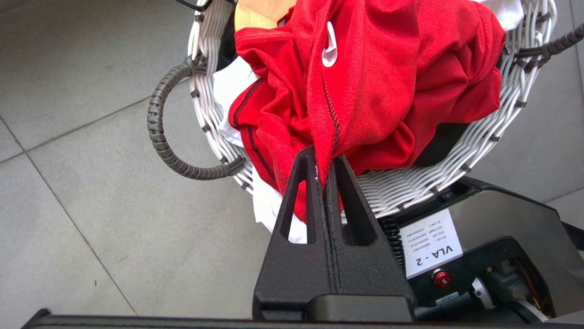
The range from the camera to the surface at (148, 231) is 28 inches.
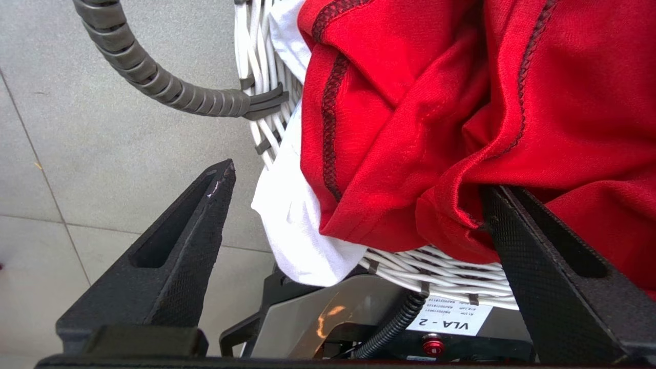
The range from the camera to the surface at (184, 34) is 19 inches.
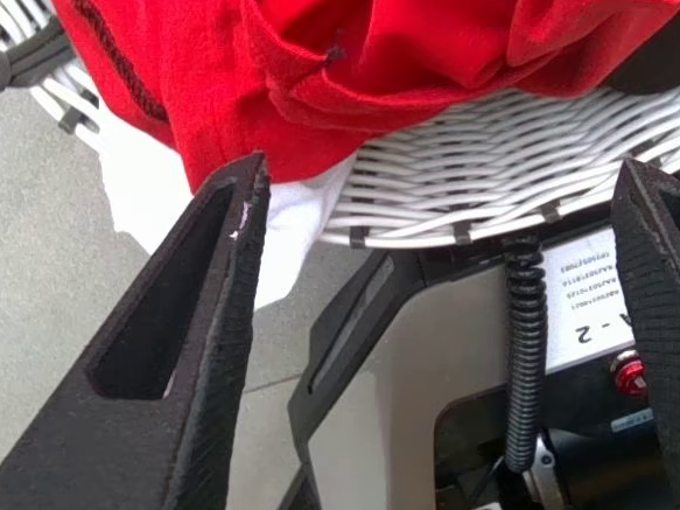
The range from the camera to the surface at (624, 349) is 19 inches.
